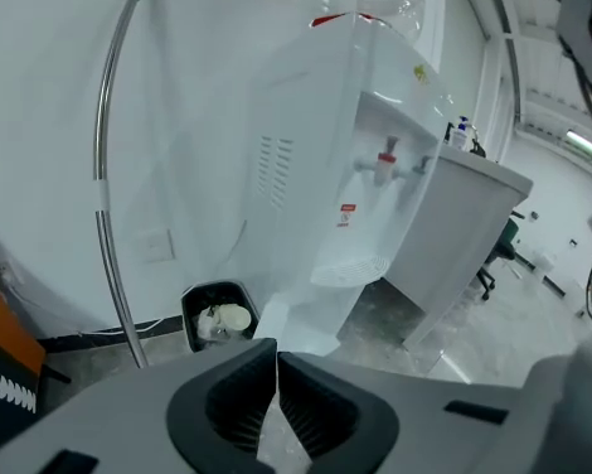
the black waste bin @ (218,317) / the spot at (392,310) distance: 0.902 m.
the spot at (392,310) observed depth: 0.954 m.
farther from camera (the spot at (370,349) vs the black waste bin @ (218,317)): The spot at (370,349).
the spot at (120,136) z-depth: 0.281 m.
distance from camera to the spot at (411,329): 0.851 m.
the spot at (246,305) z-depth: 0.555 m.
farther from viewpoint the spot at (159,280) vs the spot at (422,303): The spot at (422,303).
